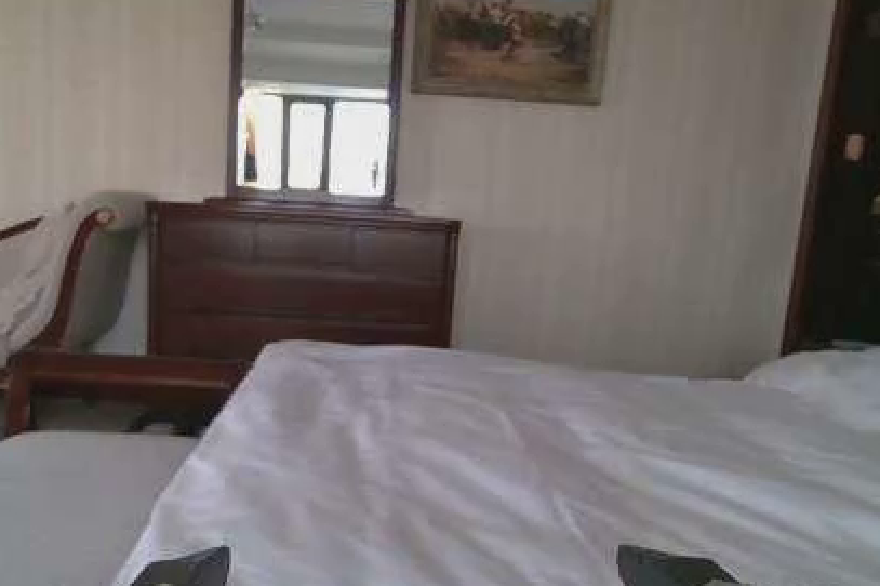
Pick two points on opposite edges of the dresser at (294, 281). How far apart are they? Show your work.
Real size ≈ 113.6 cm
Edge pixels: (150, 281), (455, 281)
Apparent size = 455 - 150 = 305 px
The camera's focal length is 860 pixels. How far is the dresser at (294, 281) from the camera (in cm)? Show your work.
Distance from the camera = focal length · real size / apparent size = 860 · 113.6 / 305 = 320.3 cm
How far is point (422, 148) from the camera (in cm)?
357.3
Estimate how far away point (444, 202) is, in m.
3.620
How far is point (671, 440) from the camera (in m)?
1.172
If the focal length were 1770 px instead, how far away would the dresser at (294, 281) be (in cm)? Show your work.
Distance from the camera = focal length · real size / apparent size = 1770 · 113.6 / 305 = 659.3 cm
